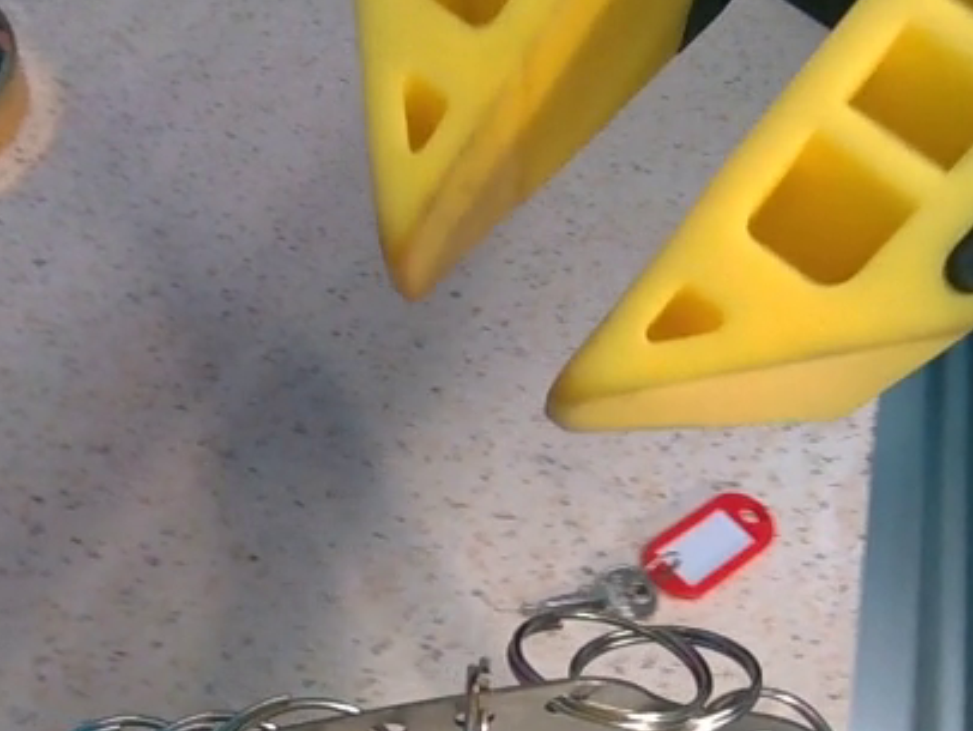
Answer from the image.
Measured side to side, is the red key larger than 2in?
[1] No
[2] Yes
Answer: 1
How far is the red key from me, looking through this camera?
[1] 11in
[2] 16in
[3] 23in
[4] 34in
Answer: 1
